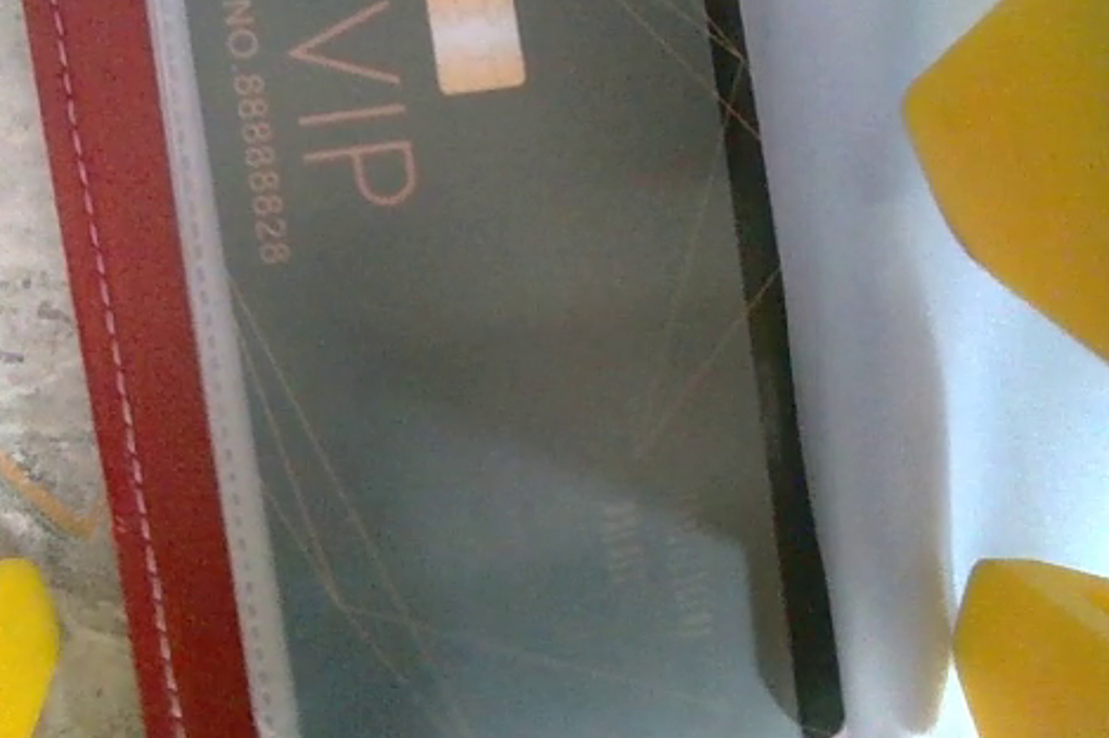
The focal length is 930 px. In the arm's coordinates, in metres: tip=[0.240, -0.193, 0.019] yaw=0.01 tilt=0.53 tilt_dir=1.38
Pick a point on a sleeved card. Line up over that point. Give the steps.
Sleeved card: pixel (500, 382)
Where the gripper would land: (499, 613)
Gap right in the image ≈ -0.001 m
Gap up in the image ≈ 0.024 m
Image right, in the arm's axes = (cos(yaw), sin(yaw)) = (cos(0.01), sin(0.01)) = (1.000, 0.010)
Image up, in the arm's axes = (-sin(yaw), cos(yaw)) = (-0.010, 1.000)
Move = gap right × image right + gap up × image up = -0.001 × (1.000, 0.010) + 0.024 × (-0.010, 1.000) = (-0.001, 0.024) m
New position = tip + move = (0.240, -0.193) + (-0.001, 0.024) = (0.239, -0.169) m
Distance to move = √((-0.001)² + 0.024²) = 0.024 m
Already lined up (within 0.02 m)? 0.024 ≥ 0.02, so no
